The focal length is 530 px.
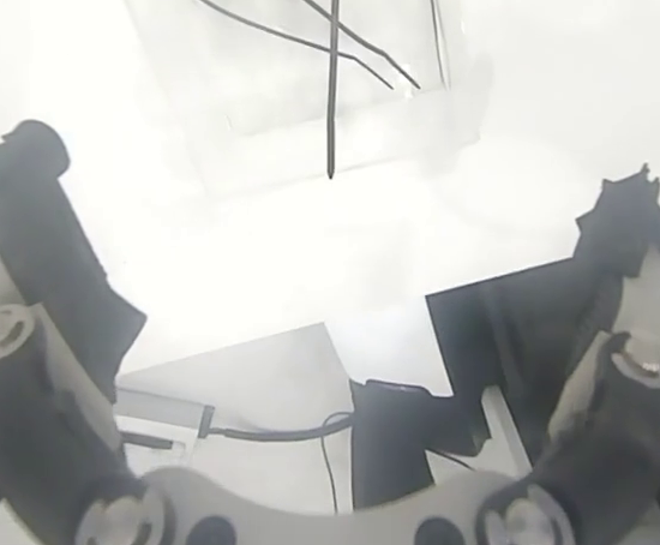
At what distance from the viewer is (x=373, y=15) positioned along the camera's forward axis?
178 mm

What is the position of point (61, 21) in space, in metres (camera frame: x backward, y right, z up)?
(-0.179, -0.097, 0.092)

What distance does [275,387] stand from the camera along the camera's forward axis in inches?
52.41

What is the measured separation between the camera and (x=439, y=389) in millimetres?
803

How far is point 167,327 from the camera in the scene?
278 mm

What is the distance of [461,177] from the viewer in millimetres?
222

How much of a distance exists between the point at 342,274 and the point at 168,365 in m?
1.119

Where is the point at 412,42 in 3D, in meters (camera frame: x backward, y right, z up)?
(-0.185, 0.031, 0.086)

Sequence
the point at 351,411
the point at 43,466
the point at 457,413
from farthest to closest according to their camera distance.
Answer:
the point at 351,411
the point at 457,413
the point at 43,466

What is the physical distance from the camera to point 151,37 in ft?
0.599

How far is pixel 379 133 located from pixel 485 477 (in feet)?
0.524

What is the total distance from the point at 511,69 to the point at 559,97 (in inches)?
0.94

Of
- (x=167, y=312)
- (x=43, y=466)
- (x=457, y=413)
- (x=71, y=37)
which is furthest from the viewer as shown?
(x=457, y=413)

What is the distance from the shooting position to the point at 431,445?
908 mm

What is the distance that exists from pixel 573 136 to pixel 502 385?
1.996 ft

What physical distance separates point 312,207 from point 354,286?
4.9cm

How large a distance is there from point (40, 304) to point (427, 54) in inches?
6.11

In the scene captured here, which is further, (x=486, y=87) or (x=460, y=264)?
(x=460, y=264)

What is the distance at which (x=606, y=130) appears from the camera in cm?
20.8

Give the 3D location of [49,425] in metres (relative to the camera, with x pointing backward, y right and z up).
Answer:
(-0.078, -0.038, -0.019)

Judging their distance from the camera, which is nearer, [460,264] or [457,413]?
[460,264]

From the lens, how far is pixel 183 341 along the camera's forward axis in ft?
0.934

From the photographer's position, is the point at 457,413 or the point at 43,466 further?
the point at 457,413
